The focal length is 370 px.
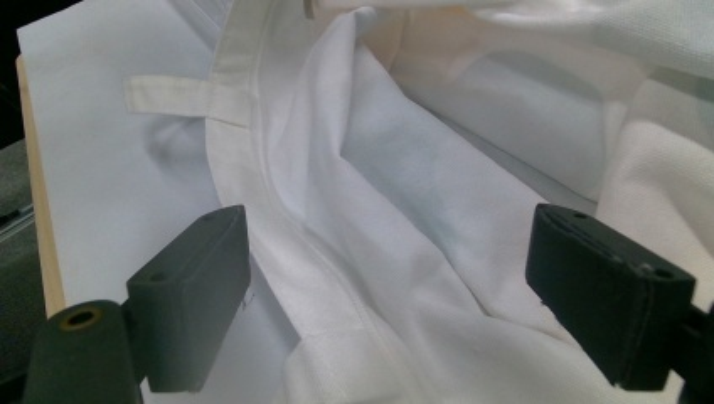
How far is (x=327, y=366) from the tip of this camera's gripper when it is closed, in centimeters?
4.7

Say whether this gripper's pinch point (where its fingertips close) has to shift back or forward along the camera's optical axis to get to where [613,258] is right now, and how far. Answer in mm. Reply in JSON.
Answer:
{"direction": "back", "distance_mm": 44}

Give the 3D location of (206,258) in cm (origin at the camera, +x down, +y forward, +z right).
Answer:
(1.1, 7.3, -3.0)

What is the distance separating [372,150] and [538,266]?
0.297ft

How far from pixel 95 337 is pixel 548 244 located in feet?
0.298

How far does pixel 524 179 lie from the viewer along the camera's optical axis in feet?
0.686

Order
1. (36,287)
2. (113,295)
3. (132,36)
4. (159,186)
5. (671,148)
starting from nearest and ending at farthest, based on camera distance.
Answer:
(671,148), (113,295), (159,186), (36,287), (132,36)

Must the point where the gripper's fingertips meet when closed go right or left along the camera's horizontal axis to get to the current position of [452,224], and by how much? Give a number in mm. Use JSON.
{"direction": "right", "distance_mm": 31}

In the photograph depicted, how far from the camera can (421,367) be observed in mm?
124

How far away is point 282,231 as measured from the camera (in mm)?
164

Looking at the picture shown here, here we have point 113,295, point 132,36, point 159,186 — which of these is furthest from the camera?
point 132,36

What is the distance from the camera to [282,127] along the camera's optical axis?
0.225 meters

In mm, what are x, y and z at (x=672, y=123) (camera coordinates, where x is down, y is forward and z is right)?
(-27, 128, 111)

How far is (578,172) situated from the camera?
0.634 feet

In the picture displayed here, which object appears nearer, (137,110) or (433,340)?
(433,340)

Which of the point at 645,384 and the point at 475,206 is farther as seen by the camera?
the point at 475,206

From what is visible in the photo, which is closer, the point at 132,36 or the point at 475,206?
the point at 475,206

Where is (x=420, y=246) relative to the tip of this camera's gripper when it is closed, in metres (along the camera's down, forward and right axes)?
(0.011, 0.028, 0.016)

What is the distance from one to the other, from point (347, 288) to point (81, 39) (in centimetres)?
45.5

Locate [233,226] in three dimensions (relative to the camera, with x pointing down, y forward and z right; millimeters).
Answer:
(6, 87, -29)

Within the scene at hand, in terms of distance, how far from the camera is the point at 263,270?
140mm

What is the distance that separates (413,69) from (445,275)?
0.566ft

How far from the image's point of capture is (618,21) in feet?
0.418

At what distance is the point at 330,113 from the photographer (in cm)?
15.3

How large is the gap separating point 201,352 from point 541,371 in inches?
4.26

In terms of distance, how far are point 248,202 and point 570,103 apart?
17.6 cm

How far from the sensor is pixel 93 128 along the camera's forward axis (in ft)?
1.016
